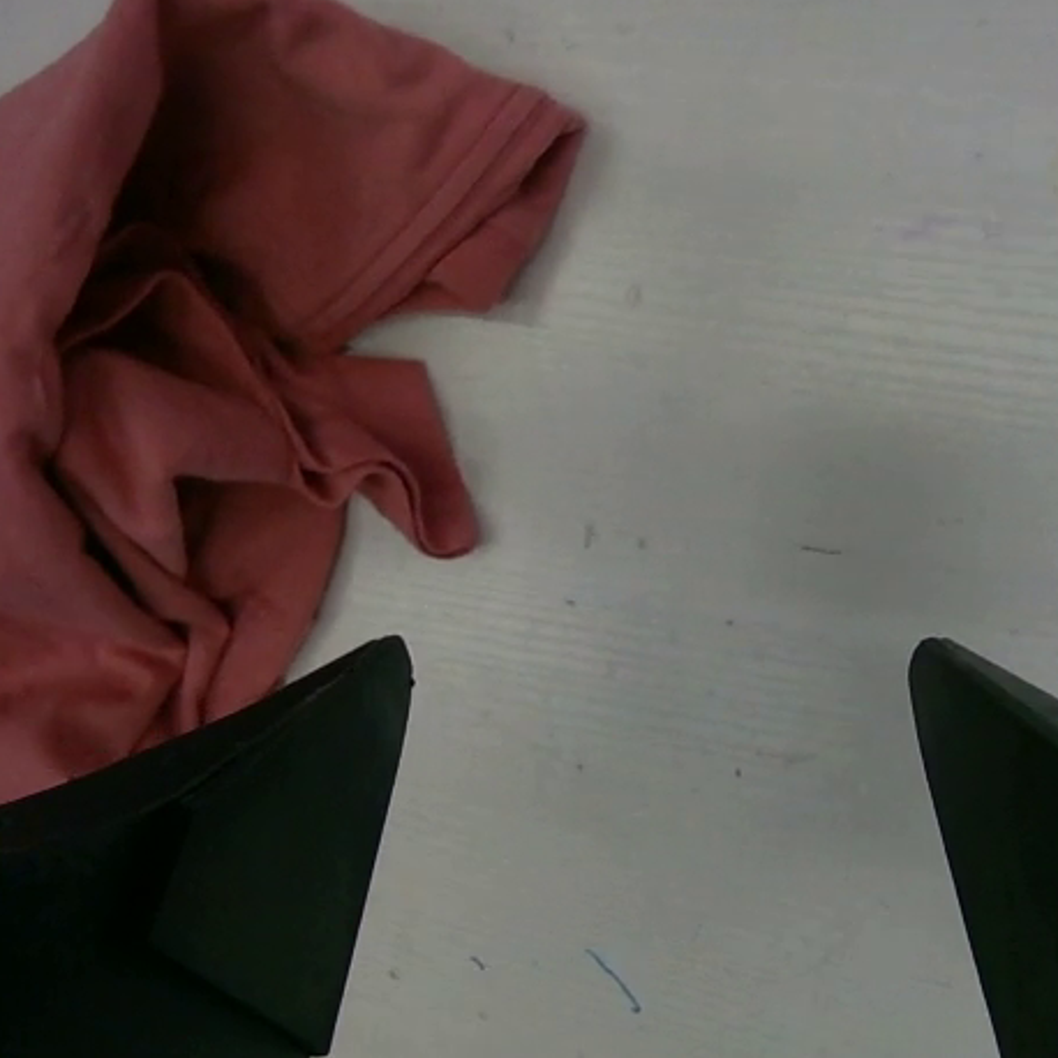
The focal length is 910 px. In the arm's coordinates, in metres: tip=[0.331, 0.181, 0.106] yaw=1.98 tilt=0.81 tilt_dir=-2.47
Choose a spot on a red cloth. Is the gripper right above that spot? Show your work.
Red cloth: at (158, 236)
Going straight down, the gripper lands at: (757, 581)
Gap right in the picture ≈ -0.147 m
Gap up in the picture ≈ 0.088 m
Picture right, in the arm's axes = (cos(yaw), sin(yaw)) = (cos(1.98), sin(1.98)) = (-0.398, 0.917)
Picture up, in the arm's axes = (-sin(yaw), cos(yaw)) = (-0.917, -0.398)
Move = gap right × picture right + gap up × picture up = -0.147 × (-0.398, 0.917) + 0.088 × (-0.917, -0.398) = (-0.022, -0.170) m
Goal = tip + move = (0.331, 0.181) + (-0.022, -0.170) = (0.309, 0.011) m
Distance to move = √((-0.022)² + (-0.170)²) = 0.171 m
Lined up (within 0.02 m)? 0.171 ≥ 0.02, so no
